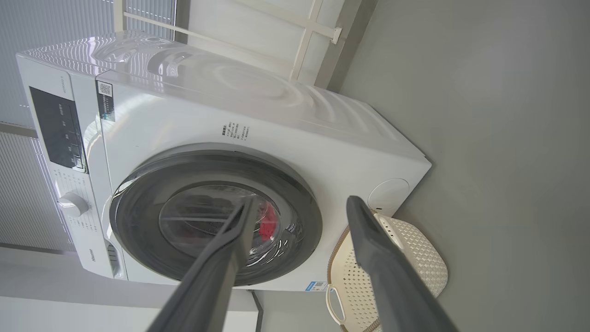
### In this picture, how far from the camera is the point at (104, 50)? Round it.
42 cm

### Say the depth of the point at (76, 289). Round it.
135 cm

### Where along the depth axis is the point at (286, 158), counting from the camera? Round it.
44 cm

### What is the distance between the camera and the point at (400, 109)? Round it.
64 cm

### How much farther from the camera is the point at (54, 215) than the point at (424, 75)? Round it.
79 cm

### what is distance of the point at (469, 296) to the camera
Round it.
39 cm

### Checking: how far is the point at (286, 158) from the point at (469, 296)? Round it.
42 cm

